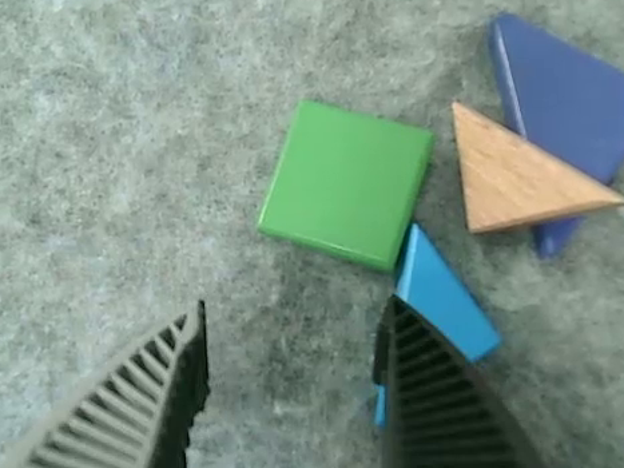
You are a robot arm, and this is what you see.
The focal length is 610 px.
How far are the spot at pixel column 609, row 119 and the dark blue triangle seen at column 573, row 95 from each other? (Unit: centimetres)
0.9
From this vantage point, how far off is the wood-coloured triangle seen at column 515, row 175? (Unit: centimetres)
13.1
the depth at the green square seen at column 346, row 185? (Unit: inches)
5.4
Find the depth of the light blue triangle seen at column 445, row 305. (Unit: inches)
5.1
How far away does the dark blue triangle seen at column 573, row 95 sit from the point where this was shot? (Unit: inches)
5.6
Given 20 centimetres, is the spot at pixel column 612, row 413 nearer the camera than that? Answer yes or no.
Yes
